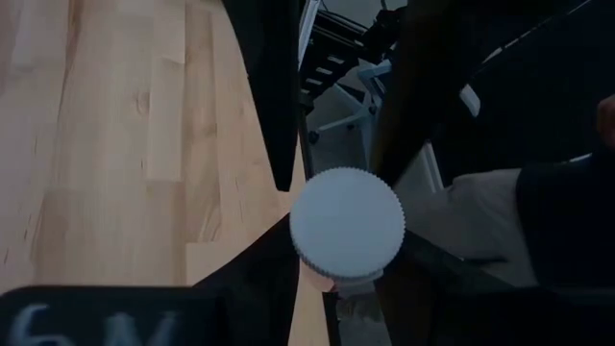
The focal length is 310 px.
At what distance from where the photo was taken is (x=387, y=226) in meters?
0.07

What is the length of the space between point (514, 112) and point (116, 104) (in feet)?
6.68

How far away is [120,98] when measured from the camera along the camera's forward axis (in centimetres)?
39.6

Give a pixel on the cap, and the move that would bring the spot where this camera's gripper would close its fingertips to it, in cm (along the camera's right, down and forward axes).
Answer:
[346, 223], offset (-0.2, -0.8, -3.7)

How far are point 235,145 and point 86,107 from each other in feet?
0.62

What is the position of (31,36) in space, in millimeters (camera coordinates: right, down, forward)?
(-326, -164, 361)

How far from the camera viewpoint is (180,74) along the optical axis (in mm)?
459

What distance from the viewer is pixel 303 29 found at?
0.59 m

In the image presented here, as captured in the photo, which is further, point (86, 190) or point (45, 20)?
point (45, 20)

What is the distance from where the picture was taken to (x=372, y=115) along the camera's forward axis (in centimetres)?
189.0

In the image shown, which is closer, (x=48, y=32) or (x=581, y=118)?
(x=48, y=32)

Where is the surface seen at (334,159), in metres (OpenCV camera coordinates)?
(0.150, -0.101, 1.852)

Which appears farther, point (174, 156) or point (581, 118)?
point (581, 118)

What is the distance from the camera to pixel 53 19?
38.2 centimetres

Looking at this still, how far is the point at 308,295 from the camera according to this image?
17.83 inches

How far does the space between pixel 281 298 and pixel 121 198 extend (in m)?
0.35

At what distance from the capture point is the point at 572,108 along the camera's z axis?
1546 millimetres

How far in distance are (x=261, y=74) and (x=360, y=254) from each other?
0.167 feet
